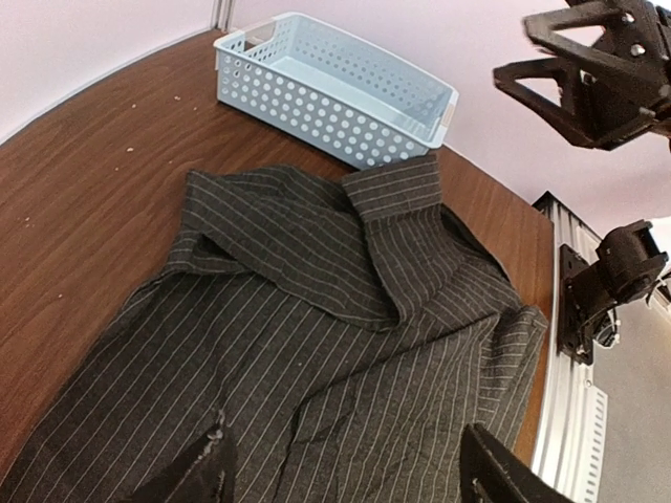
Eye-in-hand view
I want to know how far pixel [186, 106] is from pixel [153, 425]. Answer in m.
0.371 metres
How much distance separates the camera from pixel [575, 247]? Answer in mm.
513 millimetres
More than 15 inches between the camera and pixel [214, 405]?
No
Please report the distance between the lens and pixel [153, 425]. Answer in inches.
8.1 inches
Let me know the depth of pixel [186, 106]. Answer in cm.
39.1 centimetres
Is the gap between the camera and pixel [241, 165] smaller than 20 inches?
Yes
